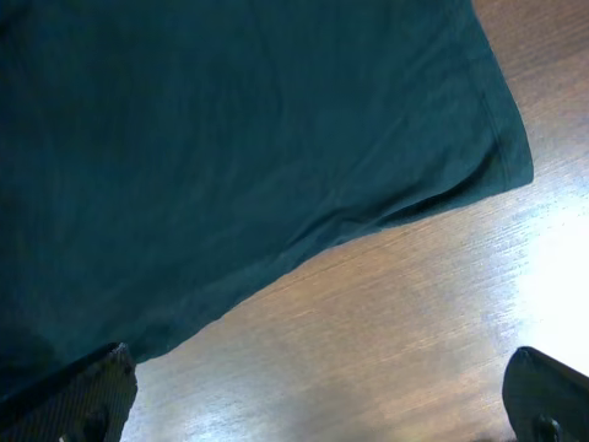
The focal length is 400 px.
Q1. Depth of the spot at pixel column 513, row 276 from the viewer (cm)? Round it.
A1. About 34 cm from the camera.

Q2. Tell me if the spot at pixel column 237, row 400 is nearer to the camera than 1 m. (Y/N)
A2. Y

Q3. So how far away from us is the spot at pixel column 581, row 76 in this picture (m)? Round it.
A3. Roughly 0.30 m from the viewpoint.

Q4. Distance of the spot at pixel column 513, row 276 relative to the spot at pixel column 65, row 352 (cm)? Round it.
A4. Around 47 cm, point to point.

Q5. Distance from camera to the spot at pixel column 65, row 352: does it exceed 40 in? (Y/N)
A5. N

